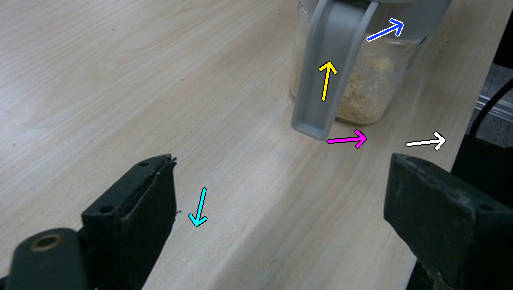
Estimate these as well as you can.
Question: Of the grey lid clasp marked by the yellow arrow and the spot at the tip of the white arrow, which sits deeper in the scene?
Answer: The spot at the tip of the white arrow, it's more distant.

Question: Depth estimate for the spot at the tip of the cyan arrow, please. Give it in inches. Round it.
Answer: The spot at the tip of the cyan arrow sits about 6 in away.

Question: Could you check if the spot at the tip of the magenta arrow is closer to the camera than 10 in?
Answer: yes

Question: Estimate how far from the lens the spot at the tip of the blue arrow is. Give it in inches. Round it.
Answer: I'd estimate 5 in.

